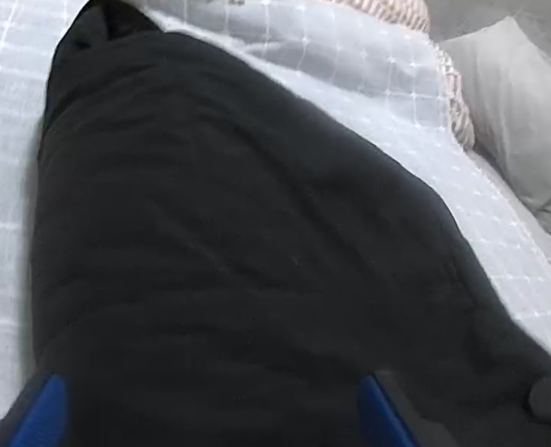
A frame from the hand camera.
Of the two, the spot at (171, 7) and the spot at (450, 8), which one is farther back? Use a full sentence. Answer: Comparing the spot at (171, 7) with the spot at (450, 8), the object at greater depth is the spot at (450, 8).
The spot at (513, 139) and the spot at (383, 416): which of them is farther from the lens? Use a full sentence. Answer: For the spot at (513, 139) versus the spot at (383, 416), the deeper object is the spot at (513, 139).
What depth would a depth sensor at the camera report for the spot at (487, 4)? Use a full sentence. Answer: The range from the camera to the spot at (487, 4) is 52.0in.
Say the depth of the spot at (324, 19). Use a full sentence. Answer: By my estimate, the spot at (324, 19) is 31.6in from the camera.
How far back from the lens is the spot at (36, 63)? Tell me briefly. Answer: The spot at (36, 63) is at a depth of 15.3in.
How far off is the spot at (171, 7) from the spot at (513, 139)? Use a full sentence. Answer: The estimated distance from the spot at (171, 7) to the spot at (513, 139) is 32.3in.
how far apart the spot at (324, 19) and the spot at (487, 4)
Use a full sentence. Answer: The estimated distance from the spot at (487, 4) to the spot at (324, 19) is 35.3in.
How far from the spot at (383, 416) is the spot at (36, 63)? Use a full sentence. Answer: Going straight from the spot at (36, 63) to the spot at (383, 416) covers 17.2in.
